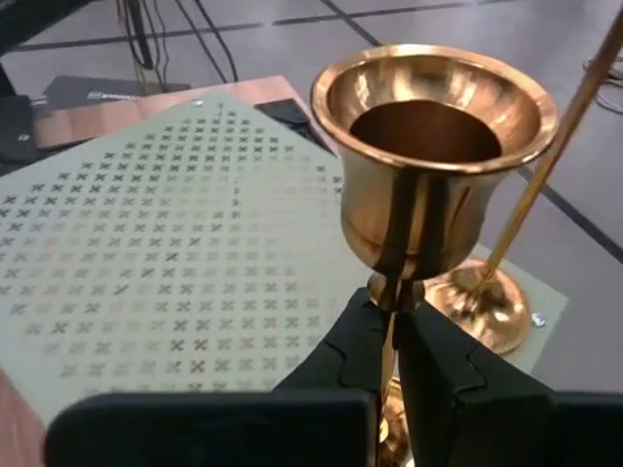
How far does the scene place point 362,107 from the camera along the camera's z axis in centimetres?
8.9

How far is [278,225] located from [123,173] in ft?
0.379

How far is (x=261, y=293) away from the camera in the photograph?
0.238m

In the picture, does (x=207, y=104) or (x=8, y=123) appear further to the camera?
(x=8, y=123)

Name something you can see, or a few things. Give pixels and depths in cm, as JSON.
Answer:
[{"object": "short gold candlestick", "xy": [432, 130], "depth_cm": 9.2}]

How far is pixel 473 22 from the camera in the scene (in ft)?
9.064

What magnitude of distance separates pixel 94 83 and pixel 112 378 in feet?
6.061

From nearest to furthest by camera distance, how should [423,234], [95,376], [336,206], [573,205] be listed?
[423,234] → [95,376] → [336,206] → [573,205]

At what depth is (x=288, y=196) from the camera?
0.290m

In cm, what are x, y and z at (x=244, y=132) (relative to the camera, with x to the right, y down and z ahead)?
(-5.1, -7.8, 33.3)

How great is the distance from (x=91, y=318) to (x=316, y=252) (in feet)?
0.407

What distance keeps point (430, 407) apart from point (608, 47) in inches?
5.19

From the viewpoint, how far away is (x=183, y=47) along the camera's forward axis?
2315 millimetres

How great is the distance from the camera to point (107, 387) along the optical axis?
0.199 m

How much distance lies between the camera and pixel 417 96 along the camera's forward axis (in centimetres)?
9.1

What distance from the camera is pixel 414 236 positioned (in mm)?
76

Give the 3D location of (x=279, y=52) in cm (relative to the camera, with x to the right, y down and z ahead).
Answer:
(-16.8, -99.4, 233.4)

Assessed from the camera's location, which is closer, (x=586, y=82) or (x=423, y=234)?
(x=423, y=234)
